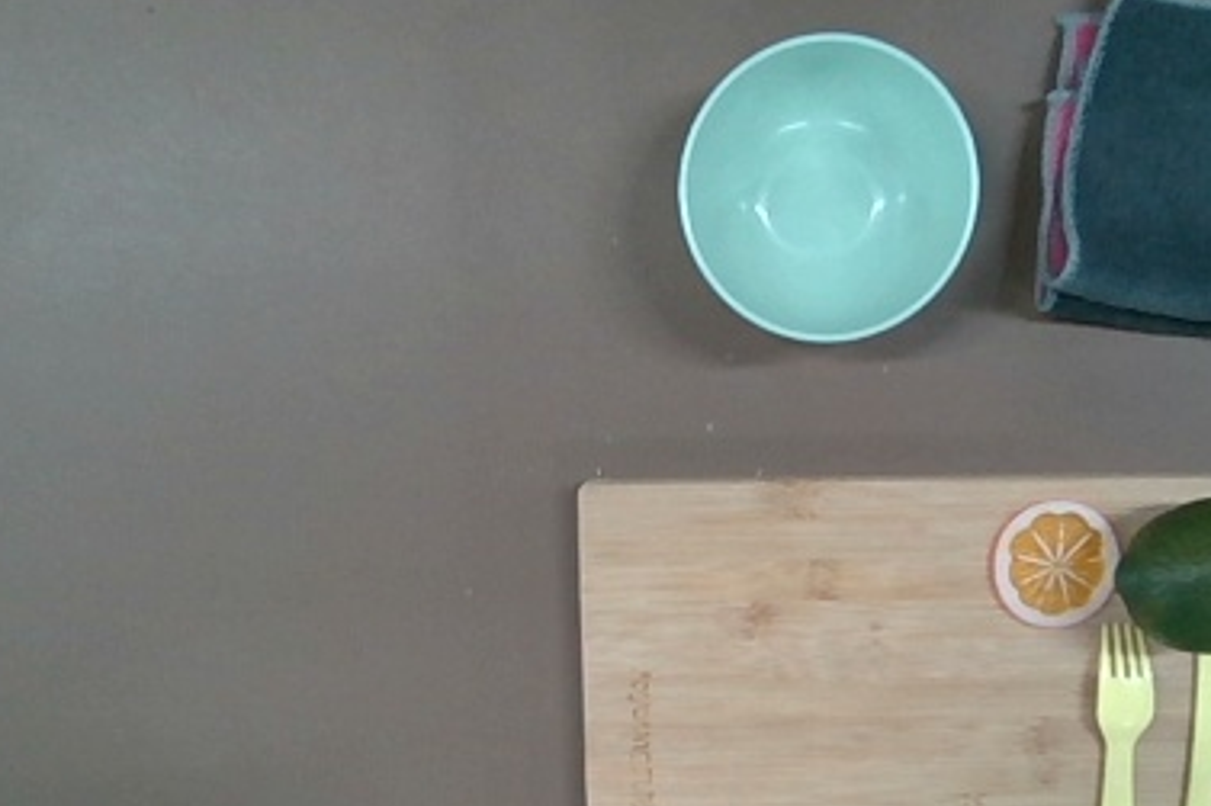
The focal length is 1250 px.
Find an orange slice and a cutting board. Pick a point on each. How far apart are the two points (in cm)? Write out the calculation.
Orange slice: at (1058, 550), depth: about 55.4 cm
Cutting board: at (846, 759), depth: about 57.8 cm
Difference across the image: about 13.3 cm
Depth difference = 57.8 - 55.4 = 2.4 cm
Straight-line distance = sqrt(difference across the image^2 + depth difference^2) = sqrt(13.3^2 + 2.4^2) = 13.5 cm
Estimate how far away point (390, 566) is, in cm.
57.9
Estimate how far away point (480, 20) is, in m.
0.537
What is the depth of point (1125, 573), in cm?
52.9
